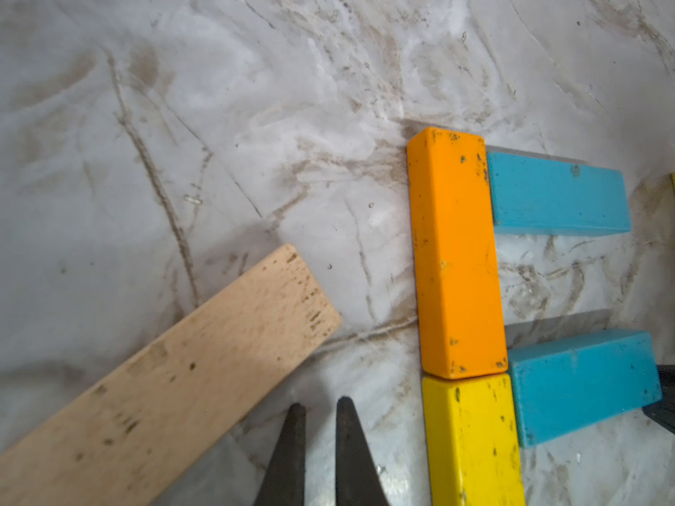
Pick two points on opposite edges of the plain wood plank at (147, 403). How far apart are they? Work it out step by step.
Actual size ≈ 2.9 cm
Edges: (119, 366), (192, 463)
Apparent size = sqrt((192 - 119)^2 + (463 - 366)^2) = 121 px
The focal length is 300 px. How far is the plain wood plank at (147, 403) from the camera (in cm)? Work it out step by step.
Depth = focal length * actual size / apparent size = 300 * 2.9 / 121 = 7.2 cm
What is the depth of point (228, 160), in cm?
10.3
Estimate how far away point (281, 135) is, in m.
0.110
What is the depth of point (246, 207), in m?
0.103
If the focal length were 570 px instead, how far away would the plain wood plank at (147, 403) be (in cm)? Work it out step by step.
Depth = focal length * actual size / apparent size = 570 * 2.9 / 121 = 13.7 cm
